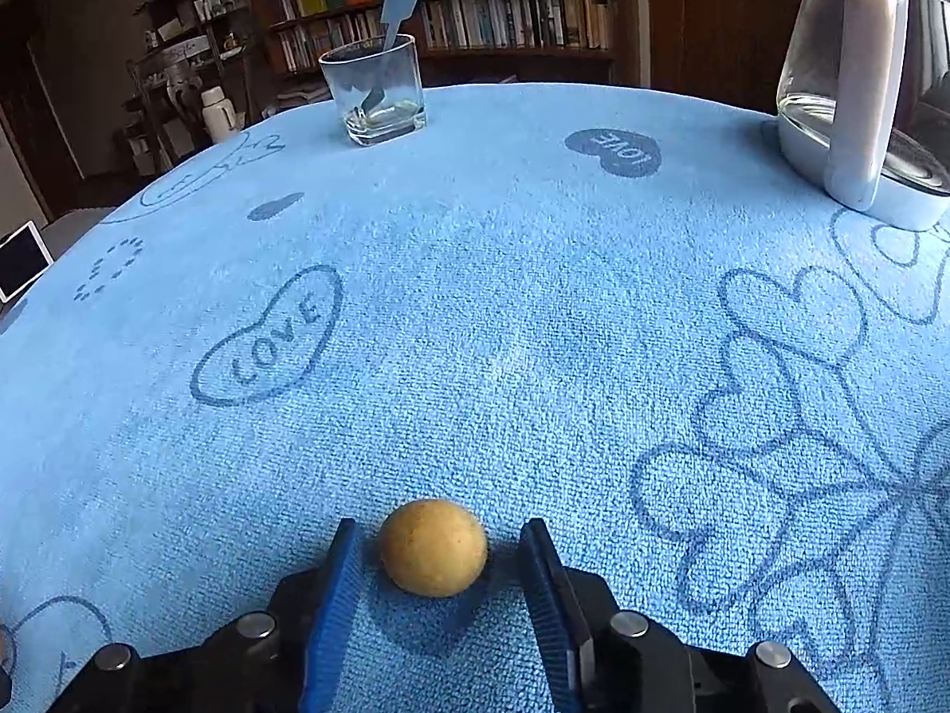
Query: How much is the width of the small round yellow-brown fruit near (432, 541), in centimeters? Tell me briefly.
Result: Maybe 2.6 centimetres.
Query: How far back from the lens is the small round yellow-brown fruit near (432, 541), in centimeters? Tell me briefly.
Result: Looks like 11.0 centimetres.
